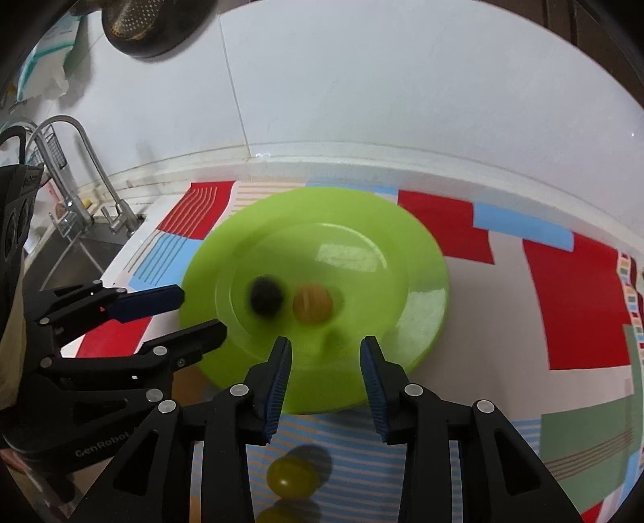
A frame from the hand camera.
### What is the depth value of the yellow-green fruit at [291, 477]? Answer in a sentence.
The yellow-green fruit at [291, 477] is at a depth of 0.098 m.

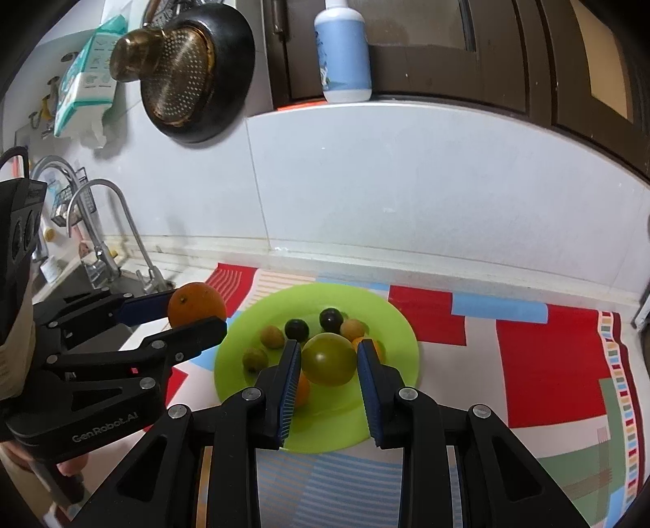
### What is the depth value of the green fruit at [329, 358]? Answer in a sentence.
The green fruit at [329, 358] is at a depth of 0.111 m.

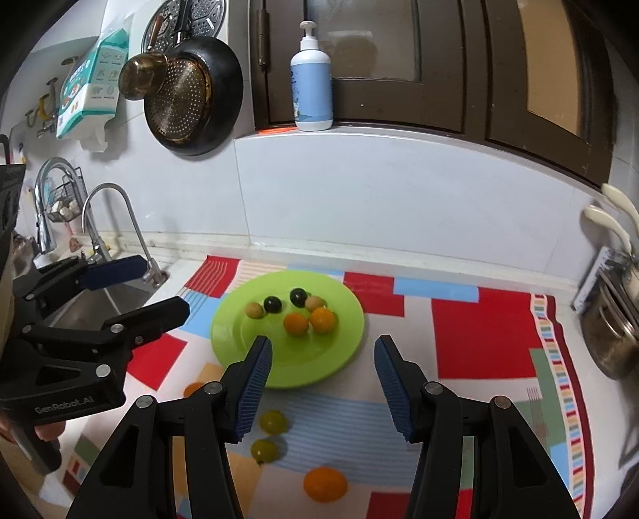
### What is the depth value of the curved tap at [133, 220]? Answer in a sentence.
The curved tap at [133, 220] is at a depth of 0.373 m.

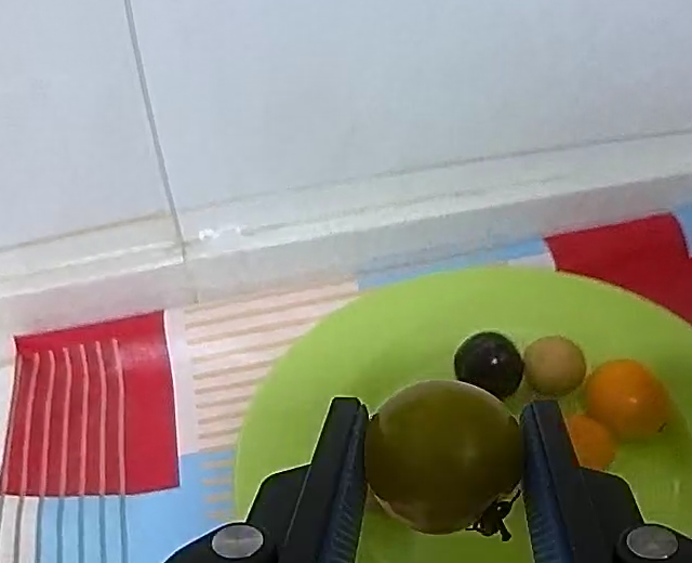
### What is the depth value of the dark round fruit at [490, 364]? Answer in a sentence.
The dark round fruit at [490, 364] is at a depth of 0.276 m.

